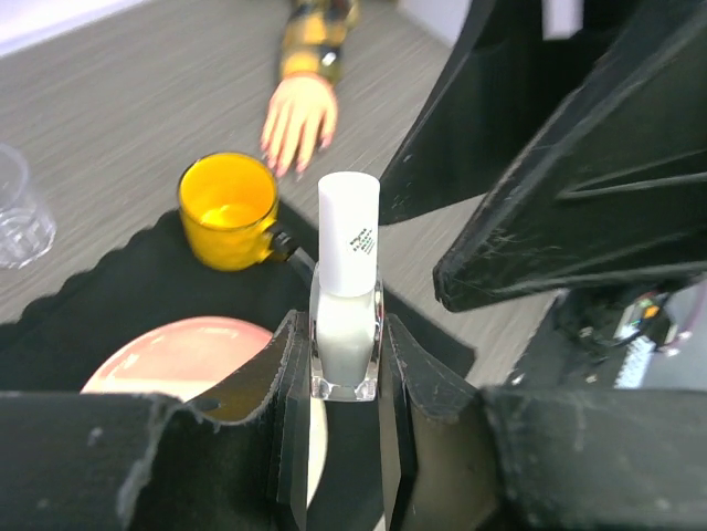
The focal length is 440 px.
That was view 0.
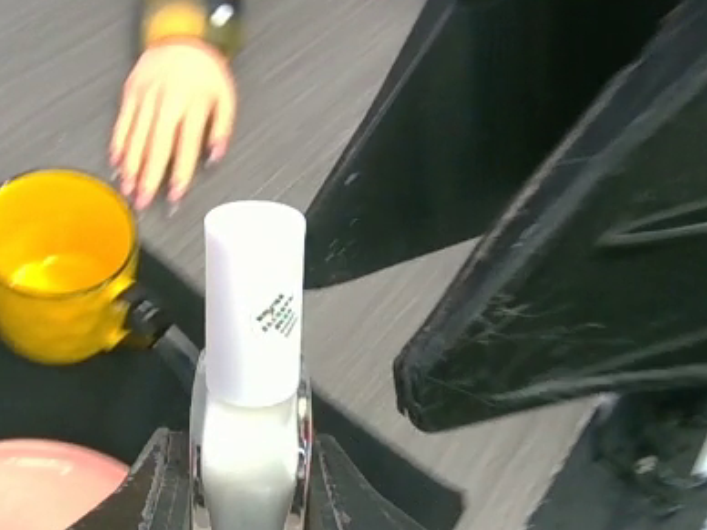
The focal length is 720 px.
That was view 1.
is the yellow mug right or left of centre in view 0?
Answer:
left
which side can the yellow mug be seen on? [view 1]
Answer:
left
